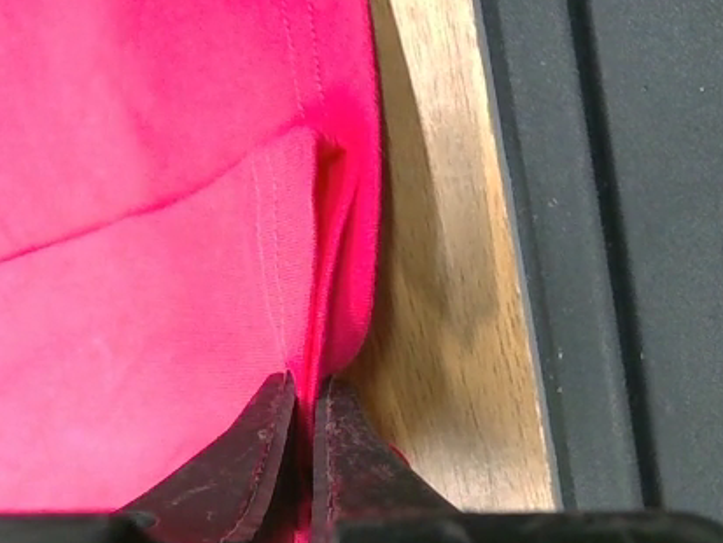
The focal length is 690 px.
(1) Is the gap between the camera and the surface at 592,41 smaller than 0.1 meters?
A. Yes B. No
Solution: B
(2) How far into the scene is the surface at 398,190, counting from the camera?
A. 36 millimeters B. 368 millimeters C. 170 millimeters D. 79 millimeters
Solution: C
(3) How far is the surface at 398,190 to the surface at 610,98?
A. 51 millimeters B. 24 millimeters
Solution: A
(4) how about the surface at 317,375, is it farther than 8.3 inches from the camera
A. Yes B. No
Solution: B
